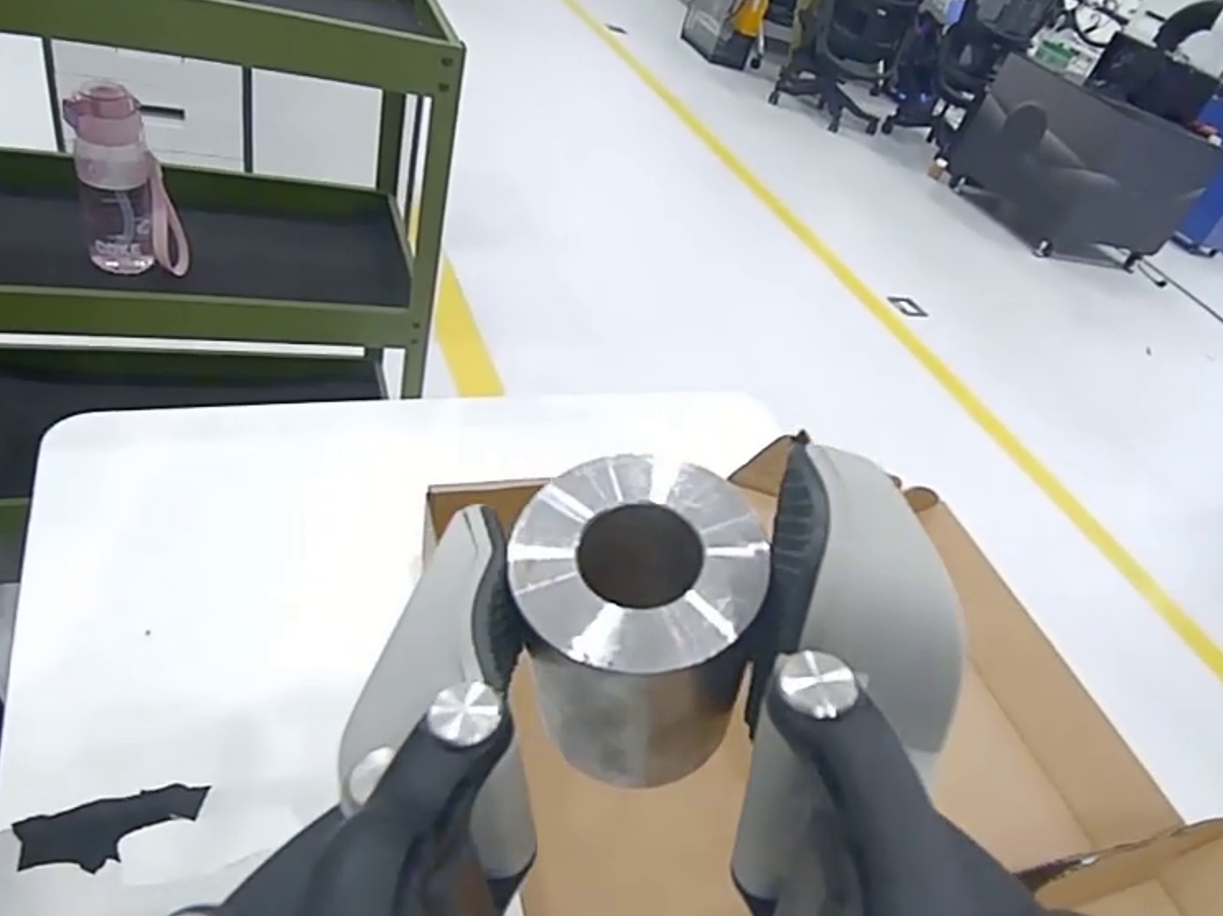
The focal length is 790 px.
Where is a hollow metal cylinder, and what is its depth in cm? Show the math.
Location: (676, 625)
Endpoints: (523, 621), (754, 621)
Apparent size = 754 - 523 = 231 px
Actual size ≈ 3.1 cm
Depth = focal length × actual size / apparent size = 790 × 3.1 / 231 = 10.6 cm
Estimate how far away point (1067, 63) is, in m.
3.29
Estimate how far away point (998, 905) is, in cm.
7.5
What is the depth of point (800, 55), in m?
3.93
